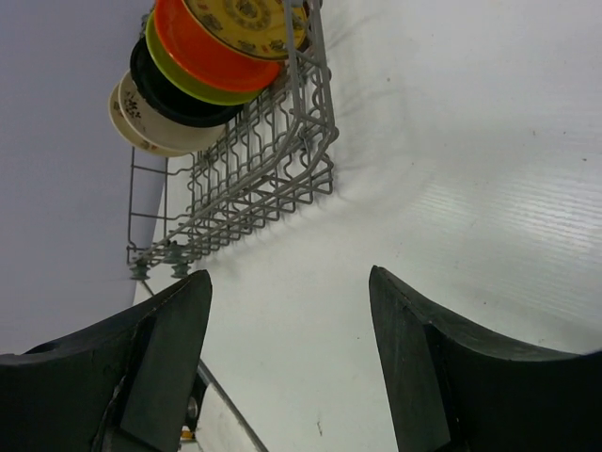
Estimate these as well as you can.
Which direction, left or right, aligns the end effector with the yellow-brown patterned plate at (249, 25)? left
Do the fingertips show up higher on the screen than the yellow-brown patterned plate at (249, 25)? no
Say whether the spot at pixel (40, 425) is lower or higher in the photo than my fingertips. lower
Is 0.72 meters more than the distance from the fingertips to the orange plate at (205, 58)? yes
